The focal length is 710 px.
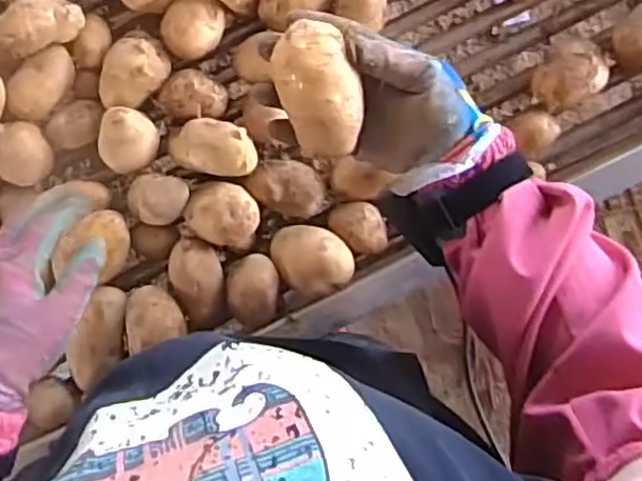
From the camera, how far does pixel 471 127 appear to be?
489 millimetres

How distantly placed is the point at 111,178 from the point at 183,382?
29.3 centimetres

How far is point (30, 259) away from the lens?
45.5 cm

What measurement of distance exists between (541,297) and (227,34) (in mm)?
369

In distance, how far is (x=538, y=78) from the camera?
648 millimetres

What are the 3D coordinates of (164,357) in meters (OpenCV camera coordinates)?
(-0.109, 0.080, 0.494)

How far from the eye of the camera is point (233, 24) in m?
0.649

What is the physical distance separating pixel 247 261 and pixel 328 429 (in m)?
0.287

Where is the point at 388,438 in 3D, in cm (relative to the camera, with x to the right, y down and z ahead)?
(2.8, 8.9, 34.7)

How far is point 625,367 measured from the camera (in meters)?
0.450

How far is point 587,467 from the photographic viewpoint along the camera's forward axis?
1.393 feet

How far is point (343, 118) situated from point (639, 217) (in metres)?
1.040

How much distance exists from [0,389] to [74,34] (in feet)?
1.117

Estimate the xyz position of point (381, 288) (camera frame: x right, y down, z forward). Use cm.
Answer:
(4.8, 3.9, 63.0)

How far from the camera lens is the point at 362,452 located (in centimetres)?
34.0

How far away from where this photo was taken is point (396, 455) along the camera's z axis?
0.338 metres

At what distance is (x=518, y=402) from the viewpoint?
487 millimetres
